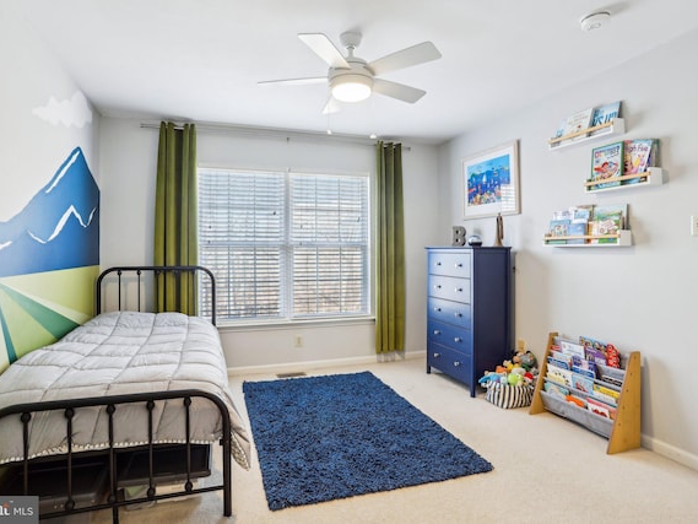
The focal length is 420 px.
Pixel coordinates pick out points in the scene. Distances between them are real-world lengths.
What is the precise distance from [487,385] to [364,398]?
0.95 meters

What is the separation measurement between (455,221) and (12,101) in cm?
364

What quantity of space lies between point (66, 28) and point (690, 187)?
3.44m

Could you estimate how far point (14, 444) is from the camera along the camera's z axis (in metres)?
1.52

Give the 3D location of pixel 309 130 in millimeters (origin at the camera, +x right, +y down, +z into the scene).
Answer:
(-384, -1283, 4068)

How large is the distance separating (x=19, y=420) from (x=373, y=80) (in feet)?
7.30

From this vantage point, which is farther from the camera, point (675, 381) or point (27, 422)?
point (675, 381)

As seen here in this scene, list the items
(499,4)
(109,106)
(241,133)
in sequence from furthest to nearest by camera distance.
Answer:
(241,133) > (109,106) > (499,4)

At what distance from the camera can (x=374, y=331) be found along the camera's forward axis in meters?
4.39

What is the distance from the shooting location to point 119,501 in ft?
5.46

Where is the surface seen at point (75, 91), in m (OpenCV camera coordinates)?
(-1.89, -1.18, 2.86)

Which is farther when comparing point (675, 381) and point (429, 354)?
point (429, 354)

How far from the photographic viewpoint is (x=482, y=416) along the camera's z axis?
293 centimetres

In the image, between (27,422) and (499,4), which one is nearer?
(27,422)

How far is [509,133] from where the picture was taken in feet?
11.7

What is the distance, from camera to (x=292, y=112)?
3.50 meters

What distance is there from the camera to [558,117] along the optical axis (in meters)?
3.08

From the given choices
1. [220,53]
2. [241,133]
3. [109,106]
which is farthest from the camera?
[241,133]

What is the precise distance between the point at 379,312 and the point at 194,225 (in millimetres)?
1992

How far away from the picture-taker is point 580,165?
2.88 metres

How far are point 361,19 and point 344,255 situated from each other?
252 cm

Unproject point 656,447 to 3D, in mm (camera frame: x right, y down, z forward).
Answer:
(1768, 1064, 2404)

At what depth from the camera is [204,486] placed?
2.06m
